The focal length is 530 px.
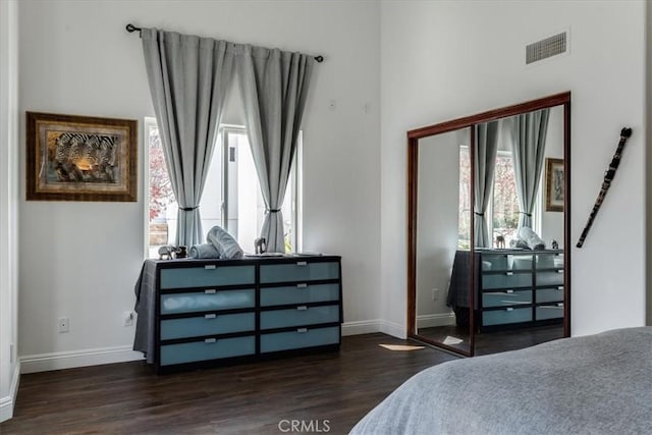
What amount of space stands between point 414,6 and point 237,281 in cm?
297

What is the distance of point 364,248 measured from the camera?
5234mm

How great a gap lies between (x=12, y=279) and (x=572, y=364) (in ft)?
10.5

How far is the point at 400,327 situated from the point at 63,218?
10.1ft

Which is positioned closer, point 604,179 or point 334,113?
point 604,179

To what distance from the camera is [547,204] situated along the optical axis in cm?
359

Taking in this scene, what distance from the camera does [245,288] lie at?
13.5ft

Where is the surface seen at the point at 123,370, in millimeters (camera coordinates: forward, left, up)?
(3939, 1513, -1143)

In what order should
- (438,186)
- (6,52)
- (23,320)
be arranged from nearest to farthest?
(6,52), (23,320), (438,186)

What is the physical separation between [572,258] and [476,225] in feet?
3.10

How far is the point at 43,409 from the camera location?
311 cm

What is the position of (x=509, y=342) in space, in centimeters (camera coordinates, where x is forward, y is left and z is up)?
(393, -137, -93)

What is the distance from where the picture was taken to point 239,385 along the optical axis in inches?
140

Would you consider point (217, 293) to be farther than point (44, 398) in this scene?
Yes

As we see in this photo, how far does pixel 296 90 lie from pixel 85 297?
8.26 ft

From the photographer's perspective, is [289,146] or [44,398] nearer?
[44,398]

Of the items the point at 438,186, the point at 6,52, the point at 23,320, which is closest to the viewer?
the point at 6,52

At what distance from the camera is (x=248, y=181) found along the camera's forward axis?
15.7ft

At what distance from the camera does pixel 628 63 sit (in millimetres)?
3051

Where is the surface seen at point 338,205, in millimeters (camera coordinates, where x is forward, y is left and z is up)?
(5102, -123, 118)

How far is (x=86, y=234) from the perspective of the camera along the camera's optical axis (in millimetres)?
4062

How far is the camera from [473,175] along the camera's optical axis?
4258 millimetres

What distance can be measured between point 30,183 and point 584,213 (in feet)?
12.6
